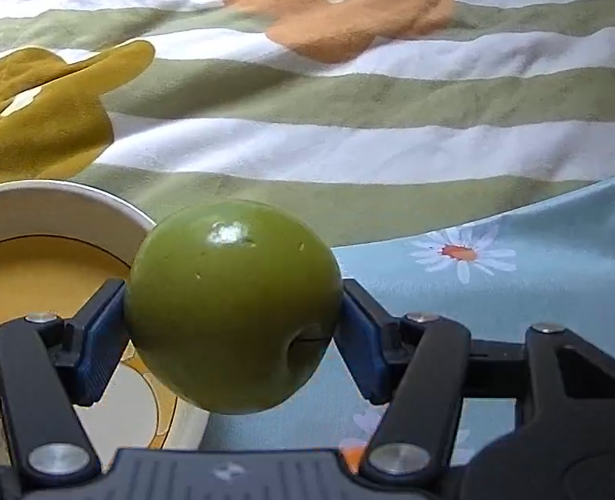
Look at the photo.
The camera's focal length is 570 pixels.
How far is the bowl at x=65, y=197 located from the green apple at x=233, y=306? Answer in cm. Round it. Spell it out.
Twenty centimetres.
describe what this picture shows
A black two-jaw gripper holds a round green fruit over a light blue flowered cloth, with a yellow and white dish to the left and a green and white striped fabric behind.
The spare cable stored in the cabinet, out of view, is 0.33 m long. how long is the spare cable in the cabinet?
The spare cable is 0.33 m long.
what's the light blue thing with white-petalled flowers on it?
a floral cloth
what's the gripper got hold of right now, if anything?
a green apple
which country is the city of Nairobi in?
Nairobi is in Kenya.
